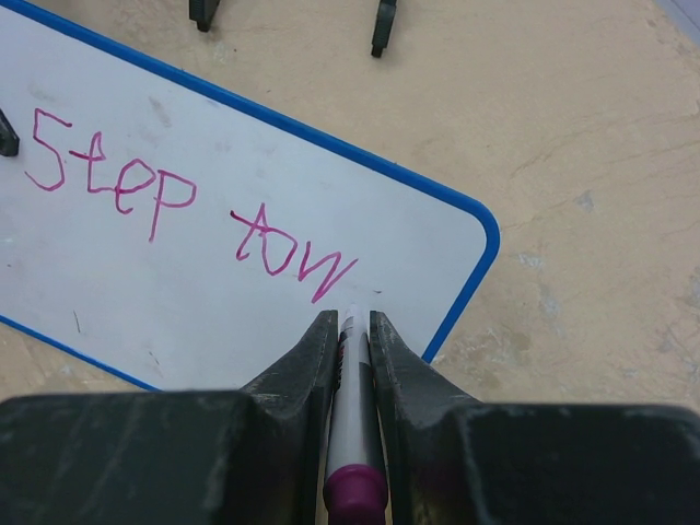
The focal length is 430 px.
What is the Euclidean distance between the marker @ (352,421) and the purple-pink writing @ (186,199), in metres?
My estimate is 0.174 metres.
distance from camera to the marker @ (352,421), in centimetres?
It's 9.1 centimetres away.
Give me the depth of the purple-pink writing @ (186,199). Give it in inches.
Roughly 8.8 inches.
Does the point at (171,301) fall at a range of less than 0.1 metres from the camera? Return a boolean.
False
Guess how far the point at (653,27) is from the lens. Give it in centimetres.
Roughly 37.3 centimetres.
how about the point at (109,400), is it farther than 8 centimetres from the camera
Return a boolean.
False
